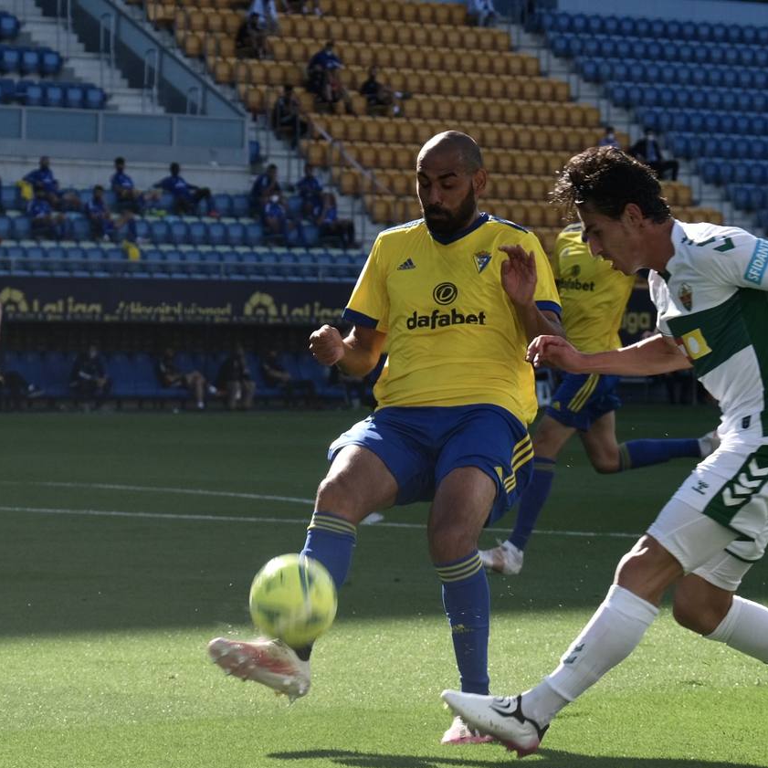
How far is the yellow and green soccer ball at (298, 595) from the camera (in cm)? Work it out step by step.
Edges: (293, 553), (293, 648)
Actual size ≈ 29.0 cm
Size in the image = 648 − 553 = 95 px
Focal length ≈ 3660 px
Distance = focal length × actual size ÷ size in the image = 3660 × 29.0 ÷ 95 = 1117.3 cm
